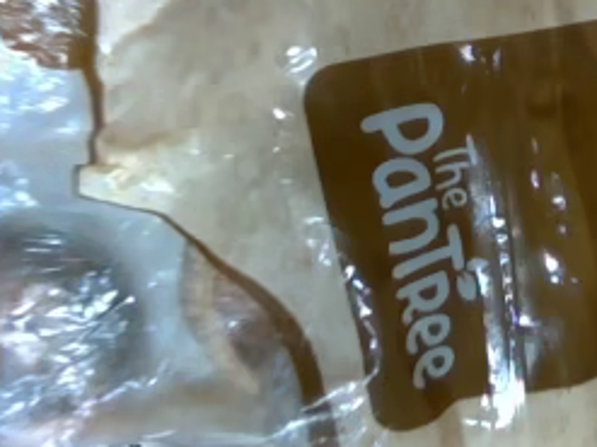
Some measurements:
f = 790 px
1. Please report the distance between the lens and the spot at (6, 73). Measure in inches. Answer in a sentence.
Along the camera's viewing axis, the spot at (6, 73) is 6.1 inches out.
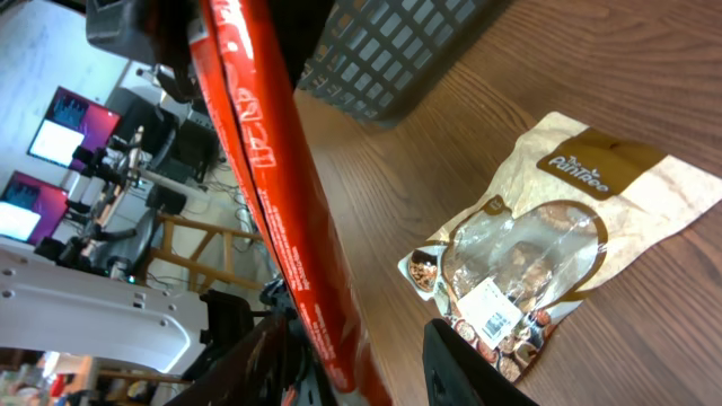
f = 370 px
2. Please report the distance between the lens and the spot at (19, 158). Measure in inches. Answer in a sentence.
Along the camera's viewing axis, the spot at (19, 158) is 121.0 inches out.
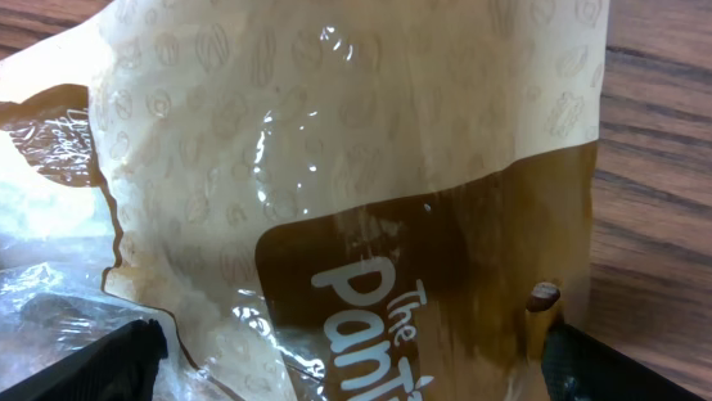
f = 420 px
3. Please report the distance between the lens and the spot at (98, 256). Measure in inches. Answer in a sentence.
Along the camera's viewing axis, the spot at (98, 256) is 3.7 inches out.
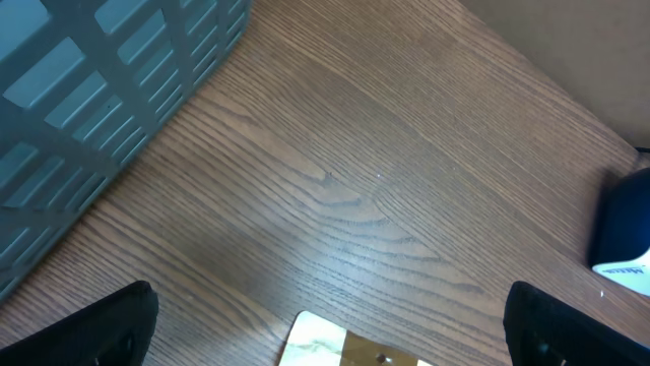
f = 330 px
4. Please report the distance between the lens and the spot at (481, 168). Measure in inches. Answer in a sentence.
Along the camera's viewing axis, the spot at (481, 168) is 13.3 inches out.
